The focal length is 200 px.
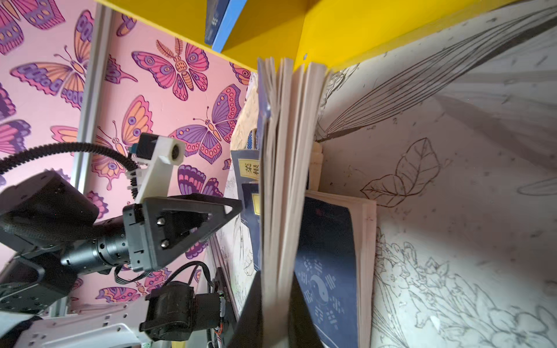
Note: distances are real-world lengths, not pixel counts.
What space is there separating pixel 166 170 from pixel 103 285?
2.152 ft

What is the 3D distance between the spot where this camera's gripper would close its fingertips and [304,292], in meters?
0.135

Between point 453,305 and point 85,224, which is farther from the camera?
point 85,224

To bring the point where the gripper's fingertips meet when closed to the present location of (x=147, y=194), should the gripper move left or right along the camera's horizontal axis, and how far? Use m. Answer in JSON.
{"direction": "left", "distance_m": 0.137}

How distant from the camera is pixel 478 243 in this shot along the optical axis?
0.113 m

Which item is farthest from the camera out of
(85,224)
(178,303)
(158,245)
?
(178,303)

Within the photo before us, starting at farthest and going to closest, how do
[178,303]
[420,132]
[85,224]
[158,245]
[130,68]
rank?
[130,68] > [178,303] > [85,224] > [158,245] > [420,132]

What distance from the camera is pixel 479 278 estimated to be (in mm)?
110

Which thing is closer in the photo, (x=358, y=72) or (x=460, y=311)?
(x=460, y=311)

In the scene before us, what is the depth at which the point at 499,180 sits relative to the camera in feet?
0.361

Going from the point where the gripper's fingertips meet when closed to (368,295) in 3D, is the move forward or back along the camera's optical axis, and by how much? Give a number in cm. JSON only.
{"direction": "forward", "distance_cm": 5.8}

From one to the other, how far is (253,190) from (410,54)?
0.719ft

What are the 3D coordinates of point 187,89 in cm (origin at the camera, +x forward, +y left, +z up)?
(61.5, 26.9, 23.6)

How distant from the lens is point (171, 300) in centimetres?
37.8

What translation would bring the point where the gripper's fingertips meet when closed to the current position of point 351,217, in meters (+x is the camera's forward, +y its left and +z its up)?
(0.043, -0.056, 0.019)

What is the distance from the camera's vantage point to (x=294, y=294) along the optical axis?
0.076m

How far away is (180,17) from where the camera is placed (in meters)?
0.255

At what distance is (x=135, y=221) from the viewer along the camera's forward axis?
0.195 m

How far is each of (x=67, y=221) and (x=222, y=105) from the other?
531mm

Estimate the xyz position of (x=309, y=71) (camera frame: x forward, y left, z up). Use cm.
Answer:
(6.6, -1.2, 3.1)

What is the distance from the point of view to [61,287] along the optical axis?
0.224m

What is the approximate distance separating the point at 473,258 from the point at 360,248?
0.200 feet

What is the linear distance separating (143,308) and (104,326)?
60 millimetres

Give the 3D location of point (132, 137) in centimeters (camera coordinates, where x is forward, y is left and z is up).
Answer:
(58.1, 41.9, 8.9)

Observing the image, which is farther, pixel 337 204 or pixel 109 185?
pixel 109 185

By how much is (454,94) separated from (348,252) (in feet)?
0.420

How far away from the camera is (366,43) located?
20.1 centimetres
